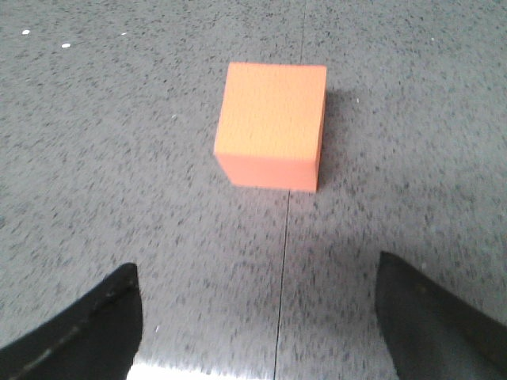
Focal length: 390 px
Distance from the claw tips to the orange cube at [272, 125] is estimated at 12.8 cm.
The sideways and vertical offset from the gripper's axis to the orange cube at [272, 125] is 0.9 cm right and 2.1 cm up.
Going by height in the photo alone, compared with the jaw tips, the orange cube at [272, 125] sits higher.
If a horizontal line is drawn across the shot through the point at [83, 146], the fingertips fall below it.
